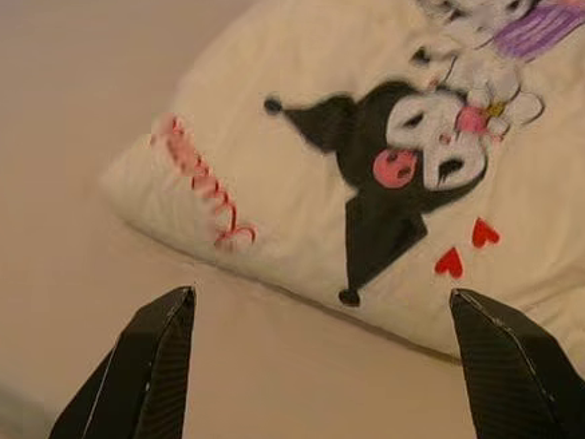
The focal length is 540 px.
> I want the one farther from the camera, the surface at (x=493, y=145) or the surface at (x=114, y=408).
surface at (x=493, y=145)
> How far away does the surface at (x=435, y=249) sit from the point where this was shot, in m? Just the number.
0.40
> In terms of distance to the camera, which is greater: the surface at (x=463, y=312) or the surface at (x=419, y=98)?
surface at (x=419, y=98)
> Can you estimate how far the surface at (x=435, y=249) is from the surface at (x=114, y=408), in m? Just the number.
0.35
> In this picture, how far from the camera is the surface at (x=311, y=396), in m? Just the number.
0.43
> camera to the surface at (x=47, y=300) distance pls
Give it in m. Just the number.
0.49
> Estimate how far the surface at (x=311, y=396) lies from the surface at (x=419, y=98) in the physical scene. Give it in m. Just the number.
0.27
